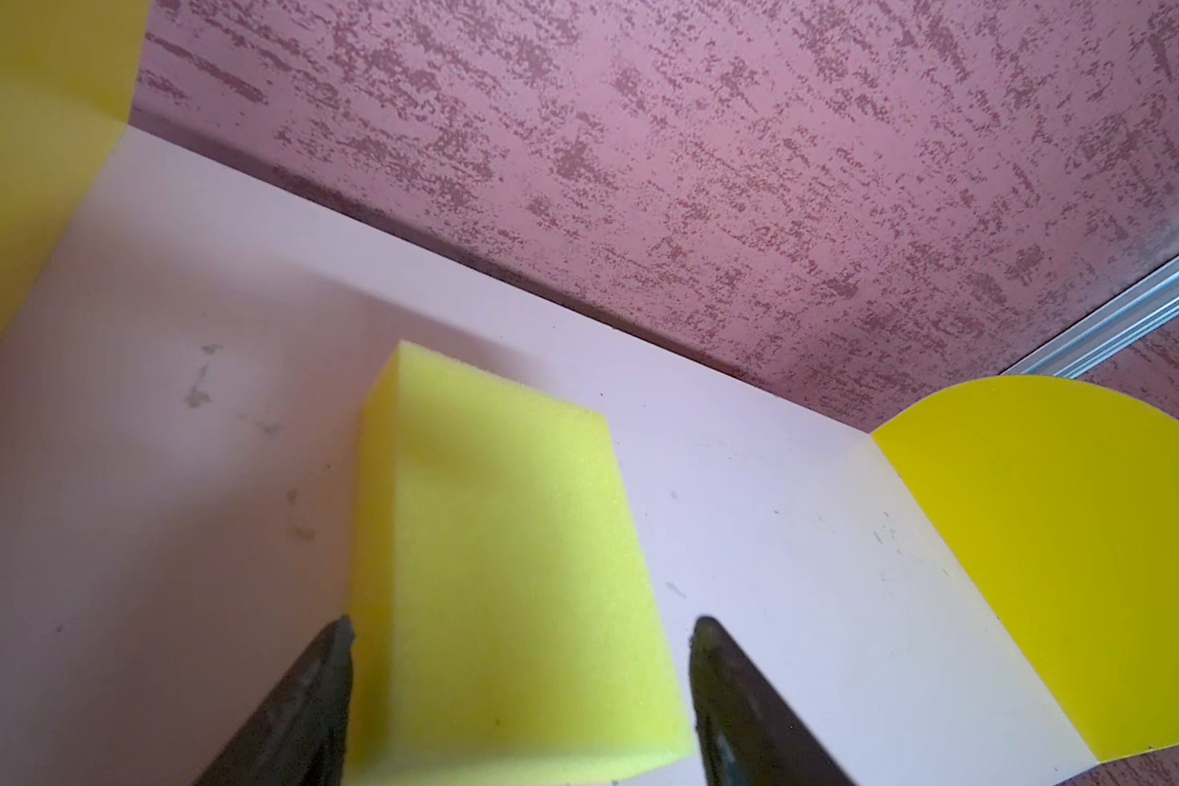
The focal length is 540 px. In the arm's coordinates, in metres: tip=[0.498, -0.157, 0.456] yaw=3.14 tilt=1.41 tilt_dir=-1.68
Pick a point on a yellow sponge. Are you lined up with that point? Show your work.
Yellow sponge: at (491, 513)
Where the gripper would land if it went straight down: (486, 677)
Error right in the image ≈ -0.001 m
Error up in the image ≈ 0.032 m
Image right, in the arm's axes = (cos(yaw), sin(yaw)) = (cos(3.14), sin(3.14)) = (-1.000, 0.002)
Image up, in the arm's axes = (-sin(yaw), cos(yaw)) = (-0.002, -1.000)
Move = error right × image right + error up × image up = -0.001 × (-1.000, 0.002) + 0.032 × (-0.002, -1.000) = (0.001, -0.032) m
New position = tip + move = (0.498, -0.157) + (0.001, -0.032) = (0.499, -0.189) m
Length of the move = √(0.001² + (-0.032)²) = 0.032 m
Lined up (within 0.02 m)? 0.032 ≥ 0.02, so no
